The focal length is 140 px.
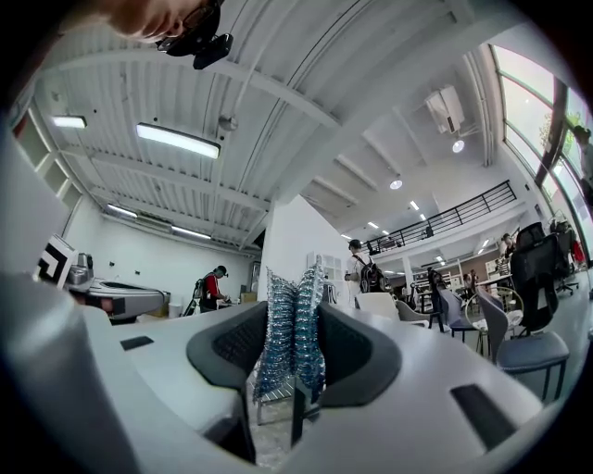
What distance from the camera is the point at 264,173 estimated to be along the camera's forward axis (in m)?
2.091

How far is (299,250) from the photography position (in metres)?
3.197

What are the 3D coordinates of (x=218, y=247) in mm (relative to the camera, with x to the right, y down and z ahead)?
(-2592, 459, 4323)

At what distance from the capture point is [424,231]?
14.409 ft

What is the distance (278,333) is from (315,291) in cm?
3.9

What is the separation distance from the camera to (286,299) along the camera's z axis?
0.093m

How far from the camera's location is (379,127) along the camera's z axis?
363.1 cm

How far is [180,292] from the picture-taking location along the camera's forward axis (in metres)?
3.445

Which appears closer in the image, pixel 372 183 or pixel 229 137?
pixel 229 137

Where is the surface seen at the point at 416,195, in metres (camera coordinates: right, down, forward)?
(4.929, -1.561, 4.570)

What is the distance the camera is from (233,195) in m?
2.358

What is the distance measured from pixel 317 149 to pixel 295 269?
89.85 inches

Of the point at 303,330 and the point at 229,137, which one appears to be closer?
the point at 303,330

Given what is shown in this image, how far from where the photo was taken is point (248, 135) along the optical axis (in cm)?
148.5

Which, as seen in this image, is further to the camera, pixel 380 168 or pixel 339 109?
pixel 380 168

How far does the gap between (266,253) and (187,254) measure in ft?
12.281

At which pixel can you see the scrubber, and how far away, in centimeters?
(291, 334), 8.1 centimeters

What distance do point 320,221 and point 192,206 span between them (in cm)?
345.2
